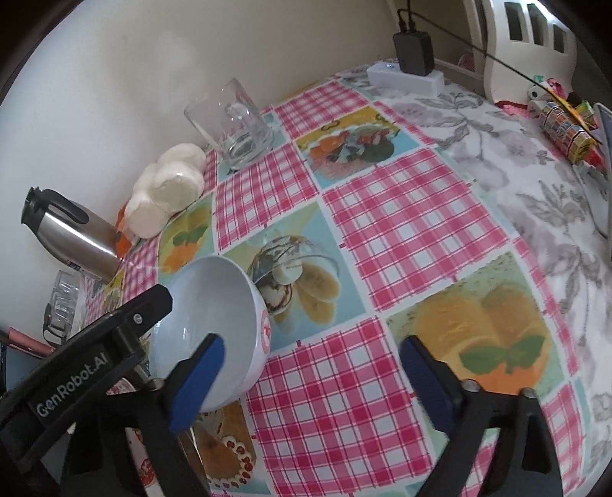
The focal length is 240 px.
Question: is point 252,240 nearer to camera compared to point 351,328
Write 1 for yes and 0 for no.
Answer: 0

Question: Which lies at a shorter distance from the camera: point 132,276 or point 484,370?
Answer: Point 484,370.

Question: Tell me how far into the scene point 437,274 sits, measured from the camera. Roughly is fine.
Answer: 0.15 meters.

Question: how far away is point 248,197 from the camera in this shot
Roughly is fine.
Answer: 0.26 meters.

